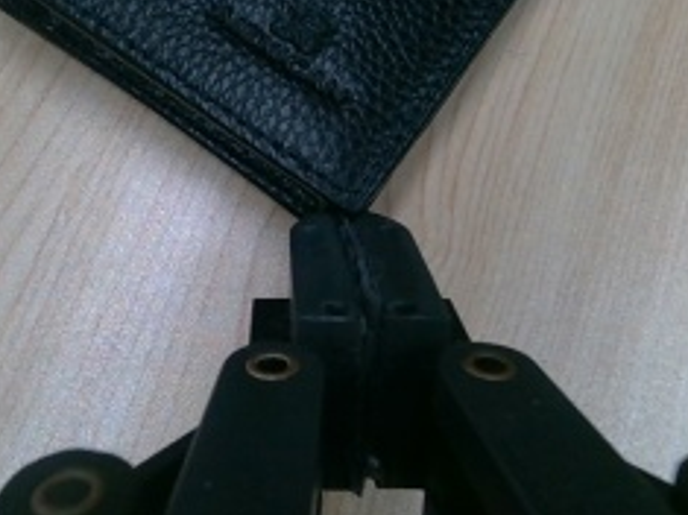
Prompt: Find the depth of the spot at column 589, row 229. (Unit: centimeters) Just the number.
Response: 12.6

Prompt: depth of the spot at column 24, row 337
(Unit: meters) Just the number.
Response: 0.103

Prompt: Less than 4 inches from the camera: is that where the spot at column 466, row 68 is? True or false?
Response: False

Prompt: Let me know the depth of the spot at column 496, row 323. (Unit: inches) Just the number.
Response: 4.7

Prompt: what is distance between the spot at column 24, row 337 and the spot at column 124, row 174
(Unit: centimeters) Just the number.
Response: 3.4

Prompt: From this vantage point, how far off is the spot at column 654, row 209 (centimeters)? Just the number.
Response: 13.0

